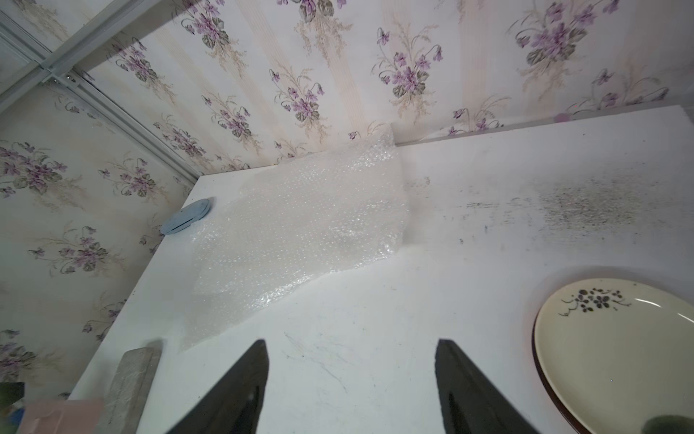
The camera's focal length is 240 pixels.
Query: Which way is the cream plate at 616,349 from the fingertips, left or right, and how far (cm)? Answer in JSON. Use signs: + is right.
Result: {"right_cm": 27.3}
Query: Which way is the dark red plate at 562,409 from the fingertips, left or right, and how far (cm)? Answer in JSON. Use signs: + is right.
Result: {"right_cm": 21.8}
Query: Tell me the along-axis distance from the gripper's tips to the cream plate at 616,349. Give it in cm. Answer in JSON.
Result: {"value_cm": 10.5}
